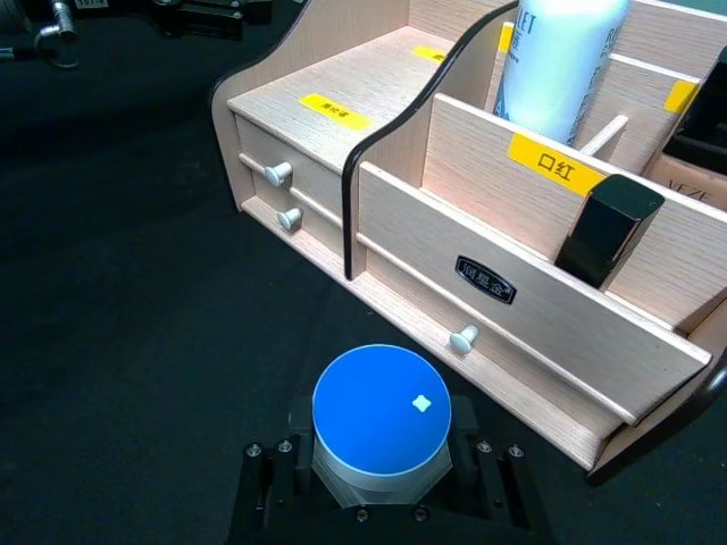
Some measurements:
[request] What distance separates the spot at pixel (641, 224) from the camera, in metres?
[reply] Close to 0.14 m.
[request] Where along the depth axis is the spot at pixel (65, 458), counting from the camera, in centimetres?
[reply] 21 cm.
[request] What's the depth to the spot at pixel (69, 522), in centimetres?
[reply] 19 cm, roughly.
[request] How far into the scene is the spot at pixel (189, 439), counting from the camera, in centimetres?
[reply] Around 22 cm.
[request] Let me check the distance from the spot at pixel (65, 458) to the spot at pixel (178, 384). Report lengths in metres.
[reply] About 0.06 m, straight-line.
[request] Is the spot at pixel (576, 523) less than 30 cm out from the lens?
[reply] Yes.
